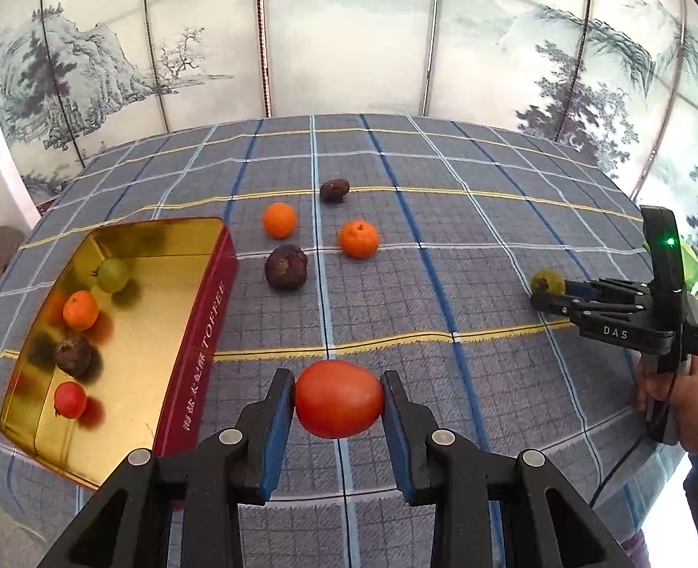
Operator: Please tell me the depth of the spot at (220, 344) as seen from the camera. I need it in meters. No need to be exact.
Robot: The camera sees the spot at (220, 344) at a depth of 0.22 meters.
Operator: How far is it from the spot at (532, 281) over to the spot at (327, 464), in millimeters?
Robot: Measured in 3D, the distance from the spot at (532, 281) to the spot at (327, 464) is 239 millimeters.
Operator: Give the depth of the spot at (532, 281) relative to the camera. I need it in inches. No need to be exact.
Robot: The spot at (532, 281) lies at roughly 10 inches from the camera.
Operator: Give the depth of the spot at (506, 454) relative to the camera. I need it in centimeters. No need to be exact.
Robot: The z-distance from the camera to the spot at (506, 454) is 17 centimeters.
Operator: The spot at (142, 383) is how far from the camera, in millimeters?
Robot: From the lens, the spot at (142, 383) is about 195 millimeters away.
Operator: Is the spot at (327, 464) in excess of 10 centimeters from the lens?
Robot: yep
